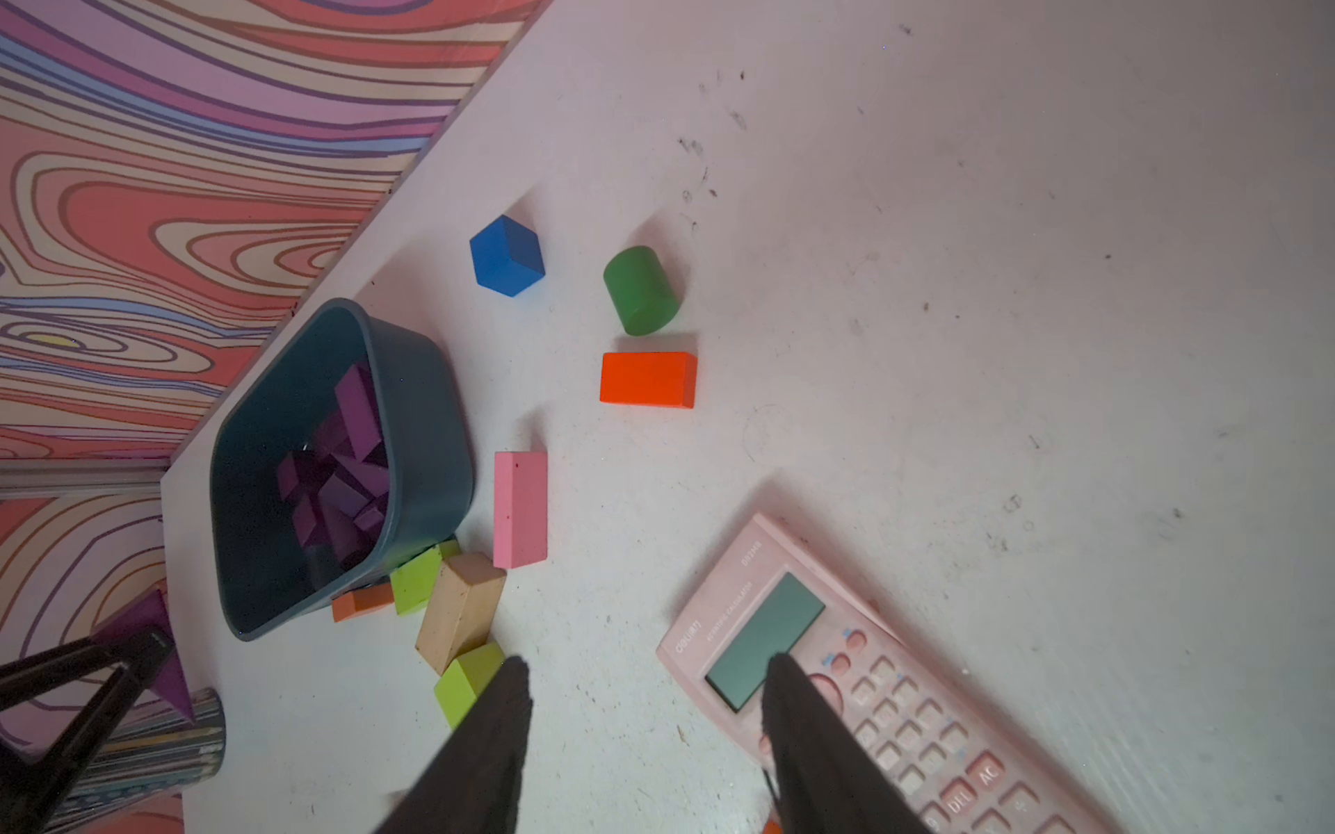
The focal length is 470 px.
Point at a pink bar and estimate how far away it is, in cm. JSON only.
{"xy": [521, 467], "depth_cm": 26.9}
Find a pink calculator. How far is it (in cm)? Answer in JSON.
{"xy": [767, 606], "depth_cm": 19.8}
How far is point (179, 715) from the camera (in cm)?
47.8
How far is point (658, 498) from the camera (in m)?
0.25
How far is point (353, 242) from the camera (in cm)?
42.0
